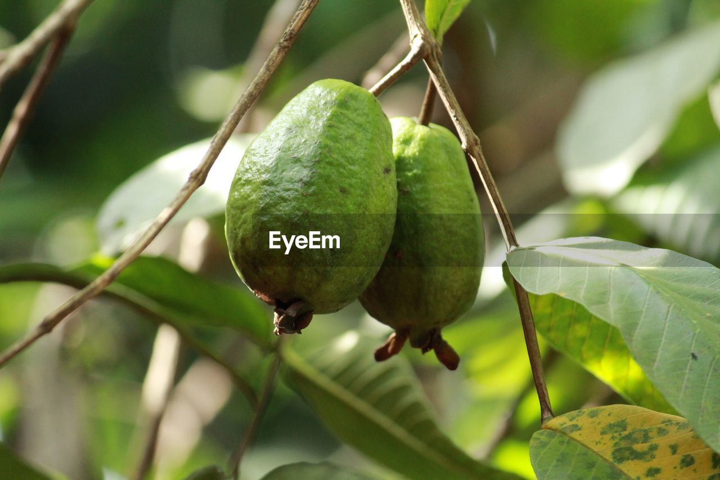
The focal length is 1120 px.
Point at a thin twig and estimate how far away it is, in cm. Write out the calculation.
Location: (256, 418)
Endpoints: (232, 477), (279, 354)
Size in the image = √((279 - 232)² + (477 - 354)²) = 132 px
True size ≈ 4.5 cm
Depth = focal length · true size / size in the image = 1120 · 4.5 / 132 = 38.2 cm
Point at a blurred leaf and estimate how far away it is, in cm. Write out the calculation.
Location: (164, 189)
Endpoints: (98, 231), (253, 136)
Size in the image = √((253 - 98)² + (231 - 136)²) = 182 px
True size ≈ 6.6 cm
Depth = focal length · true size / size in the image = 1120 · 6.6 / 182 = 40.6 cm
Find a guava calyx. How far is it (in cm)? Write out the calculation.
Location: (424, 346)
Endpoints: (378, 346), (459, 355)
Size in the image = √((459 - 378)² + (355 - 346)²) = 81 px
True size ≈ 2.5 cm
Depth = focal length · true size / size in the image = 1120 · 2.5 / 81 = 34.6 cm
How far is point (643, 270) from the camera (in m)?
0.290
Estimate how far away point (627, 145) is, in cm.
50.0
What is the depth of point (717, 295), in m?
0.286
